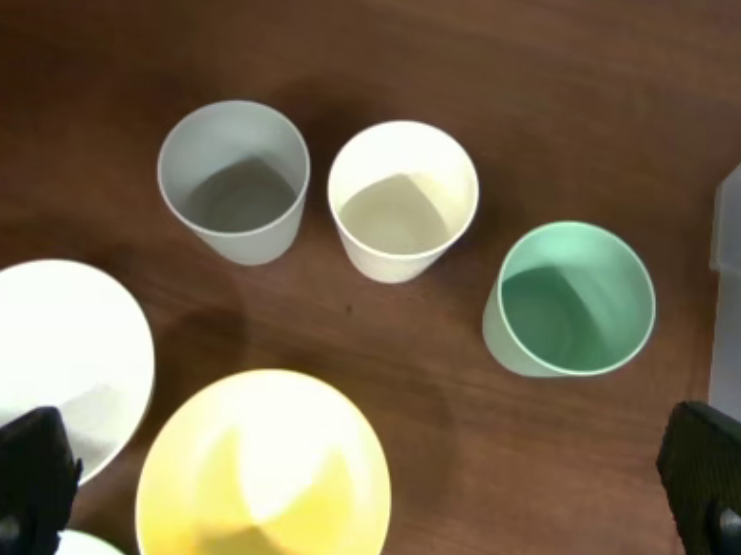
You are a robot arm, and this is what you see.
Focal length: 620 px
Prompt: Laying a cloth over one half of the frame, left or right, which half leaves the green cup uncovered?
Response: Left

Prompt: Which side of the image is free of the green cup, right or left?
Response: Left

